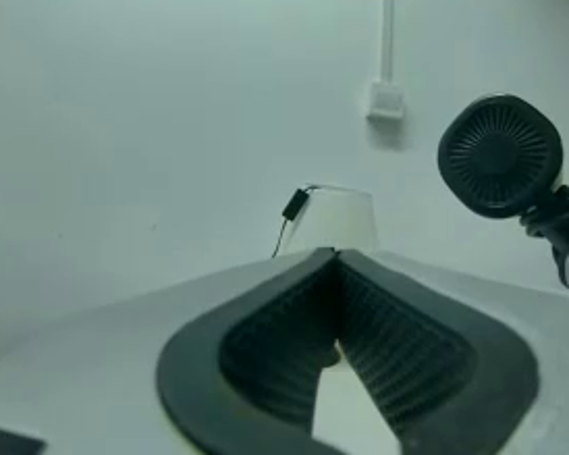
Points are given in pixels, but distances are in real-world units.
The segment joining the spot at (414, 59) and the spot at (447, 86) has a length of 12.2 centimetres.
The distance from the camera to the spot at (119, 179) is 71.4 centimetres.
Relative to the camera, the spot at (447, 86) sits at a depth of 70.7 centimetres.
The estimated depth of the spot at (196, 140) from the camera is 70.5 centimetres.
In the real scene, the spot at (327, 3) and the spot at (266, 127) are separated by 37.3 centimetres, point to point.
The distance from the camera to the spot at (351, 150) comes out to 72.6 centimetres.
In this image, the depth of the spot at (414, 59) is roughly 69.1 centimetres.
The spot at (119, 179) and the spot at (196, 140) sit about 20.4 centimetres from each other.
